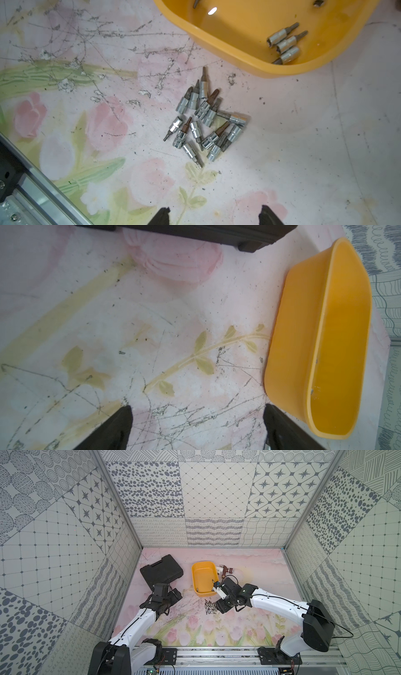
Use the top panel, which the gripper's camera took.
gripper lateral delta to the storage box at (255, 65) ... 2.9 cm to the right
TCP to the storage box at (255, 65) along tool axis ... 5.2 cm
